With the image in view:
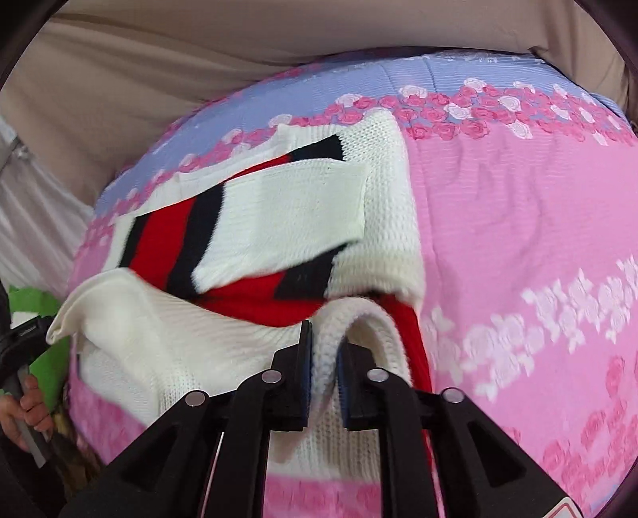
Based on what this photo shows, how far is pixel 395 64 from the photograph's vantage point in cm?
28.4

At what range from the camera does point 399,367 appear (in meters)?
0.116

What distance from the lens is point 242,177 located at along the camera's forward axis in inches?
9.58

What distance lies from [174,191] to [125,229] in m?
0.114

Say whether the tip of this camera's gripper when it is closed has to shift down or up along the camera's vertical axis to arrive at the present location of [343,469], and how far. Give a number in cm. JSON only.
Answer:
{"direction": "down", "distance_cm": 6.9}

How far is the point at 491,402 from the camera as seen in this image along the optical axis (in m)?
0.123

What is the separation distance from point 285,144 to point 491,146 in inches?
9.22

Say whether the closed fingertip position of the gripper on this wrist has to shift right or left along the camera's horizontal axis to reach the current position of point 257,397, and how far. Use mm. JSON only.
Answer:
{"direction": "left", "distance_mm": 21}

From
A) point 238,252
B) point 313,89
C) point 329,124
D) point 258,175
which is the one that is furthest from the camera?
point 313,89

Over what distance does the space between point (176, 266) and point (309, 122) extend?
243 mm

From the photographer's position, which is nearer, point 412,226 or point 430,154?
point 412,226

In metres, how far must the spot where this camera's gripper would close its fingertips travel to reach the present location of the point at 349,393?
0.056

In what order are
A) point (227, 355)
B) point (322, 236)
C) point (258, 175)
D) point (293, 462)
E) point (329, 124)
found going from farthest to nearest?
point (329, 124), point (258, 175), point (322, 236), point (227, 355), point (293, 462)

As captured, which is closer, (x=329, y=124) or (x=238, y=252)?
(x=238, y=252)

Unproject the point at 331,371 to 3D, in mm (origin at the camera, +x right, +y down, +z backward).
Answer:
(5, 43, -97)

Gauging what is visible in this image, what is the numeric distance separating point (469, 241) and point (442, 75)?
0.927 feet

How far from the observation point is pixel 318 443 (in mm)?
107

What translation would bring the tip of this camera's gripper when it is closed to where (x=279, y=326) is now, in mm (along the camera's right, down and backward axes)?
(-30, 4, -37)

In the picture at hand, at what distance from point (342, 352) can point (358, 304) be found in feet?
0.100

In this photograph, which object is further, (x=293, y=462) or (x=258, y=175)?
(x=258, y=175)

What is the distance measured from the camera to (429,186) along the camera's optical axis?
199mm

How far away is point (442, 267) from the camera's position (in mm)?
171

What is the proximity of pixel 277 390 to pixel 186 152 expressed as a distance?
470 mm

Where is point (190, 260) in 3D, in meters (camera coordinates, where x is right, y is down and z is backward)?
(-0.131, -0.008, -0.224)

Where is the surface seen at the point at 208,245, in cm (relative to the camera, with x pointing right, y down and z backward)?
(-10.9, -2.2, -22.3)

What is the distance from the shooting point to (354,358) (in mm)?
92

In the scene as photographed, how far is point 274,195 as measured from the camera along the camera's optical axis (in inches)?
8.64
